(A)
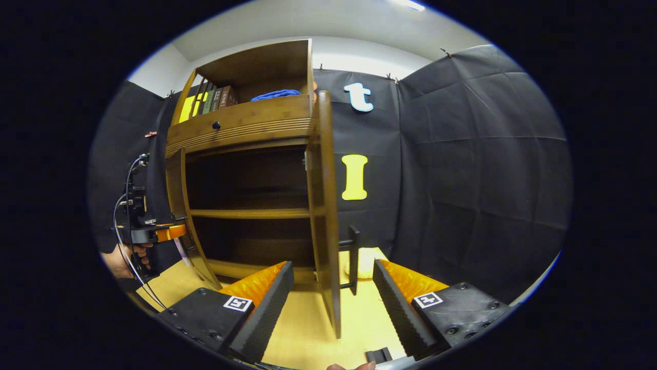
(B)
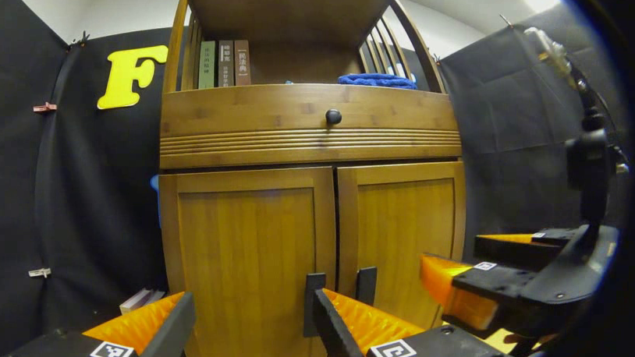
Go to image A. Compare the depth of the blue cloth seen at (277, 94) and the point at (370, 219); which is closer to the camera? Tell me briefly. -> The blue cloth seen at (277, 94) is in front.
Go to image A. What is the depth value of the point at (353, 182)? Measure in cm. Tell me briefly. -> It's roughly 43.1 cm from the lens.
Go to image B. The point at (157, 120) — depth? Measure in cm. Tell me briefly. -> It's roughly 72.6 cm from the lens.
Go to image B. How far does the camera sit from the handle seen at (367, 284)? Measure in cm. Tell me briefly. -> It's about 38.2 cm away.
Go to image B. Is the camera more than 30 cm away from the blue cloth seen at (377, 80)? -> Yep
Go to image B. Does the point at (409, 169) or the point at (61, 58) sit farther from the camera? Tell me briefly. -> The point at (61, 58), by depth.
